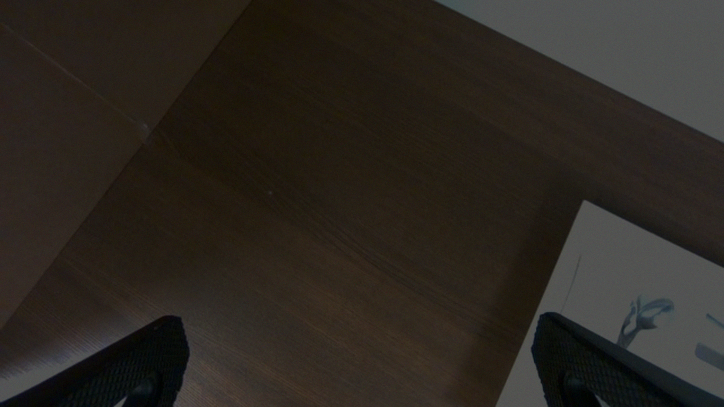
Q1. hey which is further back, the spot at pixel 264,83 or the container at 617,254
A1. The spot at pixel 264,83 is farther.

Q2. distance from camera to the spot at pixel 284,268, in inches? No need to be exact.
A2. About 20 in from the camera.

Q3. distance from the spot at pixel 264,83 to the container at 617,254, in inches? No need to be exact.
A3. Roughly 22 in in a straight line.

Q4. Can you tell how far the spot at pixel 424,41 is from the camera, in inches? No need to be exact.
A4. The camera is 23 in from the spot at pixel 424,41.

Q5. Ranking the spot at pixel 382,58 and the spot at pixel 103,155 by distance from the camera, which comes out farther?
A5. The spot at pixel 382,58 sits farther back.

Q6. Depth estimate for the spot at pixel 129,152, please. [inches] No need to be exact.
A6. The depth is 21 in.

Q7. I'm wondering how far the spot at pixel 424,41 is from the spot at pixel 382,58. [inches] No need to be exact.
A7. About 3 in, straight-line.

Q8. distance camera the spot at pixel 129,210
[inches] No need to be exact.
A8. Somewhere near 20 in.

